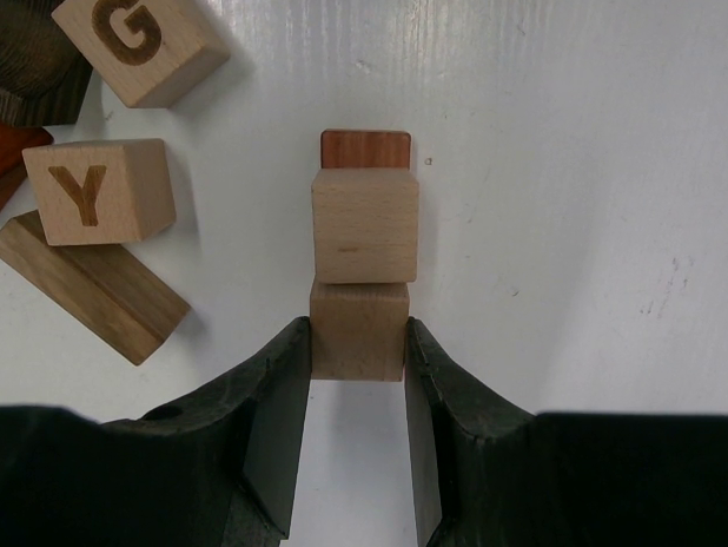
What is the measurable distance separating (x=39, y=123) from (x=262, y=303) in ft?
0.306

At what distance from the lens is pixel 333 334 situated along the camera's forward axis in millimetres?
142

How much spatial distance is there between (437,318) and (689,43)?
0.132 m

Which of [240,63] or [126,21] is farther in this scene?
[240,63]

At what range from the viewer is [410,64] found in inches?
6.14

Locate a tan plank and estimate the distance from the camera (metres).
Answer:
(88, 285), 0.151 metres

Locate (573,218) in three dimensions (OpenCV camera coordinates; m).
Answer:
(0.081, -0.021, 0.176)

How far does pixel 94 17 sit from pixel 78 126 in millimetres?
49

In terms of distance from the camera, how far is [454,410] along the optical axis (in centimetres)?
7.5

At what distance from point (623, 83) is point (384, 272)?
111mm

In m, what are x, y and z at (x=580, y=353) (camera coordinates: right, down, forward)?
(0.093, 0.034, 0.196)

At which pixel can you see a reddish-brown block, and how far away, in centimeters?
(365, 149), 15.2 centimeters

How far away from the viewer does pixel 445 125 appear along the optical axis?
0.163 metres

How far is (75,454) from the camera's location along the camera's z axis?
1.55 inches

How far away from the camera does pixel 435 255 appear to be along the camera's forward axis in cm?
18.0

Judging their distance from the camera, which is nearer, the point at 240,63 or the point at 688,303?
the point at 240,63

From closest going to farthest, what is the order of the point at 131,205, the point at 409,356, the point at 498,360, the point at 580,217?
1. the point at 409,356
2. the point at 131,205
3. the point at 580,217
4. the point at 498,360

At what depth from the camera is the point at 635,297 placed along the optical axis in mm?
188

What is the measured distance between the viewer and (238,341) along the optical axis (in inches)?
7.52

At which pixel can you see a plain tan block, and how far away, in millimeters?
(358, 333), 142 millimeters
